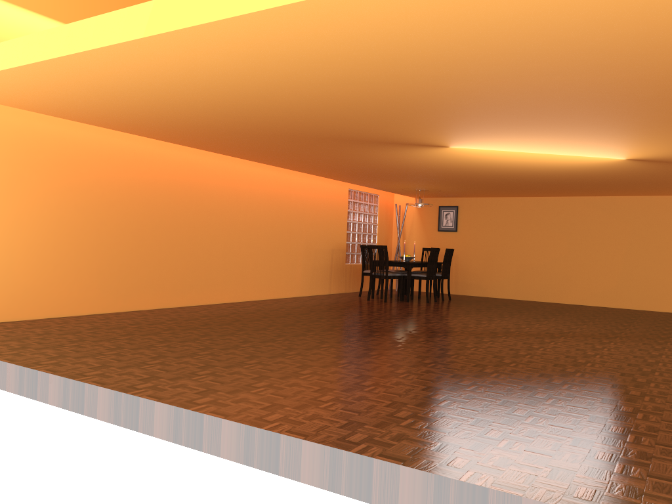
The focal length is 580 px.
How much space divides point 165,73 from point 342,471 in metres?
2.43

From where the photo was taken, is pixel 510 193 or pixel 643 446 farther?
pixel 510 193

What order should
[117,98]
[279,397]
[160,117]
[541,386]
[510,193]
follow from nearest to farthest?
[279,397] < [541,386] < [117,98] < [160,117] < [510,193]

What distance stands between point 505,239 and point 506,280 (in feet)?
2.25

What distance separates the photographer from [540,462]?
2.12 meters

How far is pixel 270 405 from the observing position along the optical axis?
8.89 ft

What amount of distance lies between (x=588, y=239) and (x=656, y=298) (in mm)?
1286

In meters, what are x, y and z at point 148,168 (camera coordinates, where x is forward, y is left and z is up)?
(6.10, 1.96, 0.88)

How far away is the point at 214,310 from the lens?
21.0ft

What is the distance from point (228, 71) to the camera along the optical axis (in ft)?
10.7

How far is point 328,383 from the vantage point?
3198mm

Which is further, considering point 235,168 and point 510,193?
point 510,193

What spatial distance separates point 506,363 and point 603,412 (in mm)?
1179

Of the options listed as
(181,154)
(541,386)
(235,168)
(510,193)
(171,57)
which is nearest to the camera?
(171,57)

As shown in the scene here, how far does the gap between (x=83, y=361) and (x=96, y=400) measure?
63 cm

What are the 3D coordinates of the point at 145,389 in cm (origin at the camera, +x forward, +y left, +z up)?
(291, 95, -69)

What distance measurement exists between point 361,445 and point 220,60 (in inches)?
82.1

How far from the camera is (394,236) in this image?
10942 millimetres

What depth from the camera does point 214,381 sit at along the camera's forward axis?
10.3 feet

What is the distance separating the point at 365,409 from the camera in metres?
2.71

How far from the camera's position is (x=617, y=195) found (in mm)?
8886

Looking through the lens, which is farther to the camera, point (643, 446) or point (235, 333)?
point (235, 333)

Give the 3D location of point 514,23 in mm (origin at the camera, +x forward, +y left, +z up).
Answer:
(2421, -744, 951)
